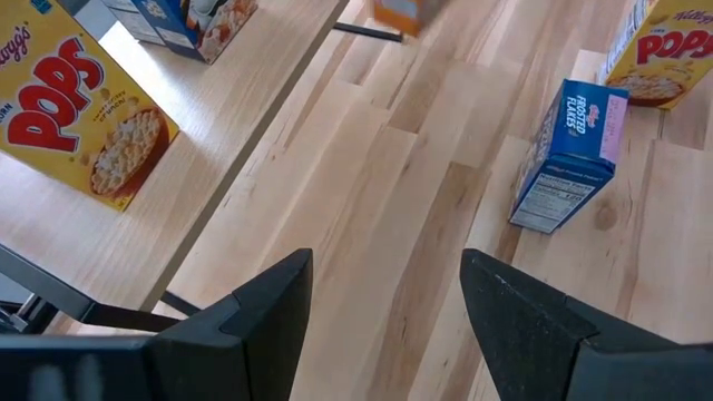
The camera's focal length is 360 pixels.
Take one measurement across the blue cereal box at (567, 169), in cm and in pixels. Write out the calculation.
True span ≈ 12.5 cm
Edges: (554, 230), (587, 83)
Apparent span = √((587 - 554)² + (230 - 83)²) = 151 px
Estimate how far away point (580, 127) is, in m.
0.24
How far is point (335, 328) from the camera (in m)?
0.33
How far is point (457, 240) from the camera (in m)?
0.35
